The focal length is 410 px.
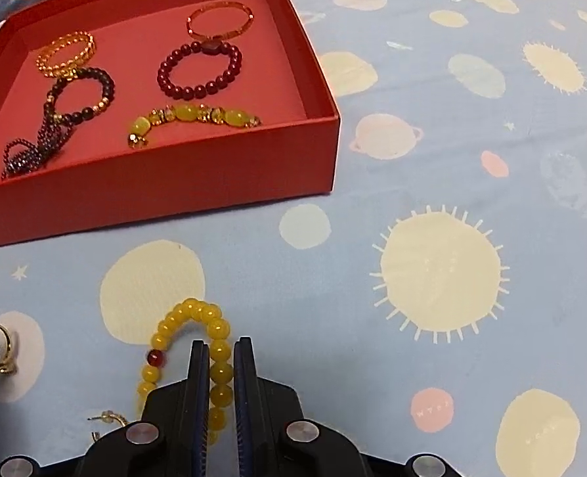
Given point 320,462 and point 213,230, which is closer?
point 320,462

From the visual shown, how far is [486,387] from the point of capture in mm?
152

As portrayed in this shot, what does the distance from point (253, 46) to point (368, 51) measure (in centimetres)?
8.2

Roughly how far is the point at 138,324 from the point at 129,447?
109 millimetres

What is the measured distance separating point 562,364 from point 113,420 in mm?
204

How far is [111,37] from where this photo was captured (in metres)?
0.296

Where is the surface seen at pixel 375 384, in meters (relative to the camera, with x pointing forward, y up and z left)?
(0.156, -0.058, -0.035)

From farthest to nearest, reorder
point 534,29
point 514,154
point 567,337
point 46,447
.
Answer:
point 534,29
point 514,154
point 567,337
point 46,447

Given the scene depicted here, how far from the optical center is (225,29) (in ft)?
0.935

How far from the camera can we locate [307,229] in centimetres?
19.4

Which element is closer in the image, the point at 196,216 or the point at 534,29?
the point at 196,216

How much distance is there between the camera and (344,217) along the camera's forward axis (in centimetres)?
19.7

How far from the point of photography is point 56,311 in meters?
0.172

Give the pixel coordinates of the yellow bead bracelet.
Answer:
(184, 315)

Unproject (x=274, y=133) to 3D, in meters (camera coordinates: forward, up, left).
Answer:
(0.159, 0.042, 0.007)

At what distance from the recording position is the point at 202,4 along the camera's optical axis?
31.2 centimetres

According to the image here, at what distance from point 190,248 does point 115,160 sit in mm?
57

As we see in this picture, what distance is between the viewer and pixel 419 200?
20.0 centimetres
